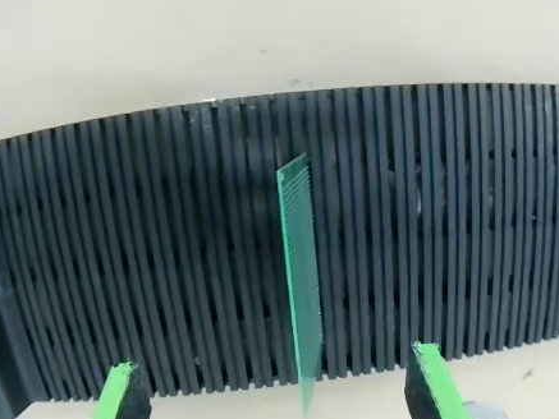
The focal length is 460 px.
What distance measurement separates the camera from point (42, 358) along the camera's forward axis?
10.78 inches

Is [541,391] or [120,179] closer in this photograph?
[120,179]

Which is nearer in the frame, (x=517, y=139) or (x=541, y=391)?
(x=517, y=139)

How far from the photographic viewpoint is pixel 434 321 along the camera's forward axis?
0.28 meters

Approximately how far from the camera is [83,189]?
0.26 metres

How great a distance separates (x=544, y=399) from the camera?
323 millimetres

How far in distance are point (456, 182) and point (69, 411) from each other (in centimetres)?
31.7

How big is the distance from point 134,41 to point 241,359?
207mm

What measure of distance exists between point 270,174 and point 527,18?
0.20m

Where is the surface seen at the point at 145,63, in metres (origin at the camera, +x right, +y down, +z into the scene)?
(-0.081, -0.089, 0.263)

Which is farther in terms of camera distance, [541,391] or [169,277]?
[541,391]

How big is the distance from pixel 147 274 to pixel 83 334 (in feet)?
0.21

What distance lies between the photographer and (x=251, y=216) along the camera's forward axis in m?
0.26

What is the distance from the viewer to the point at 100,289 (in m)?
0.27

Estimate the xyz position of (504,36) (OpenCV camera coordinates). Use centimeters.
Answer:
(14.6, -11.7, 26.6)

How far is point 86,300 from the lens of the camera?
26.9 cm

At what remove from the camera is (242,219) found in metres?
0.26

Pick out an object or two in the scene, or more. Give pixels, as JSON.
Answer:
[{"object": "thin green strip", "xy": [298, 274]}]
